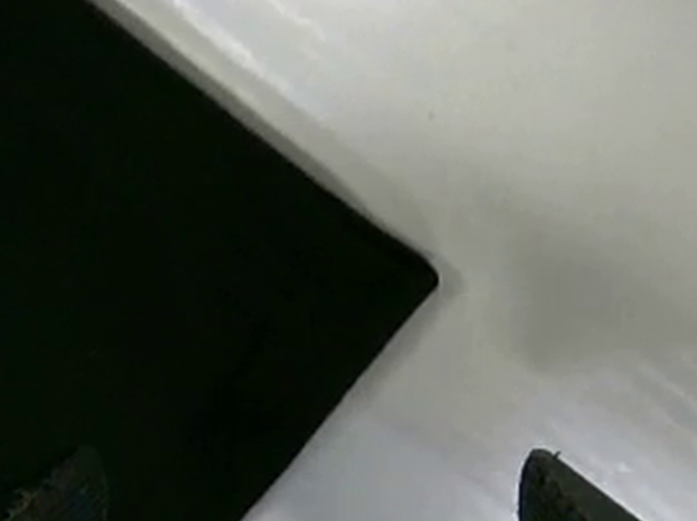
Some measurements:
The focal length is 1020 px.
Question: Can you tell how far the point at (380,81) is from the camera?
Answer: Approximately 15.1 cm.

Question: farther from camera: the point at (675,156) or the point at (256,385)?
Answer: The point at (256,385).

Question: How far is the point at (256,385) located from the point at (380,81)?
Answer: Approximately 5.5 cm.

